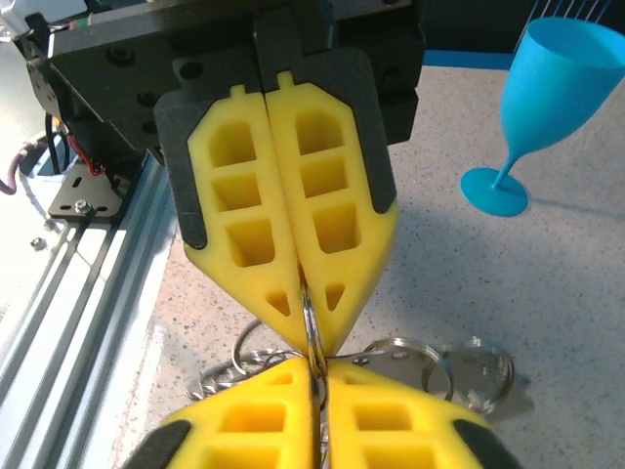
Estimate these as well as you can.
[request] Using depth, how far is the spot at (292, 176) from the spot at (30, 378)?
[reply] 30.2 cm
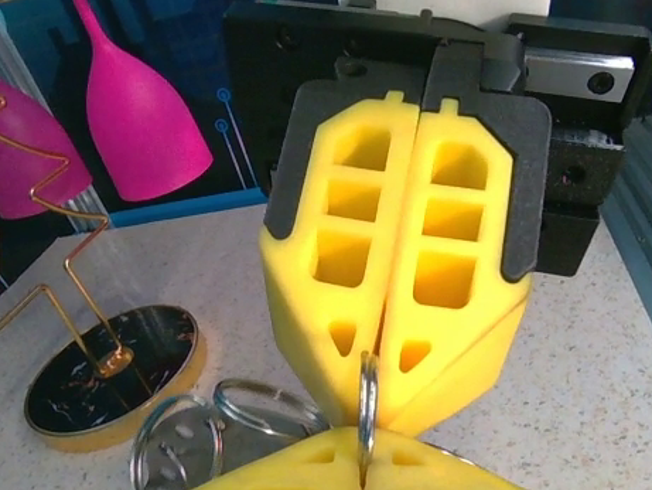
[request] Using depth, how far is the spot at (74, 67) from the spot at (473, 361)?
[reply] 77.2 cm
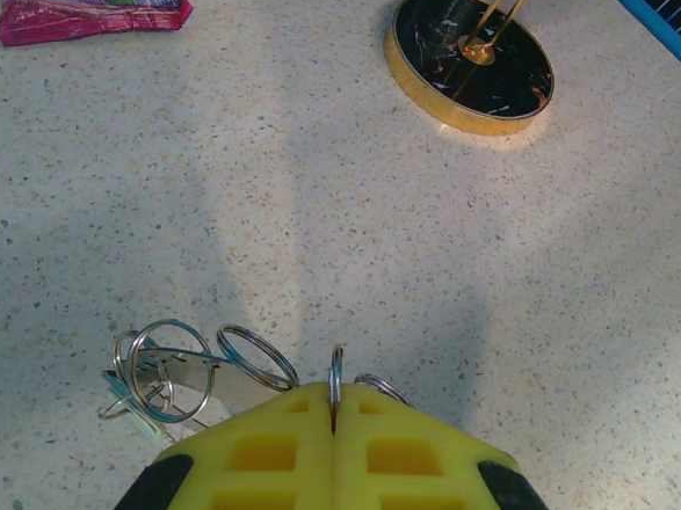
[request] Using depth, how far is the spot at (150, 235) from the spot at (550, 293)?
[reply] 27.1 cm
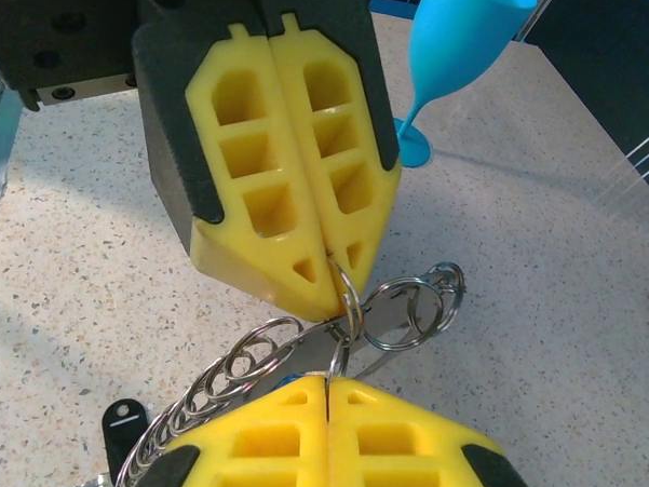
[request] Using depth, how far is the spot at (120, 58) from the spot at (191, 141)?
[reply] 4.1 cm
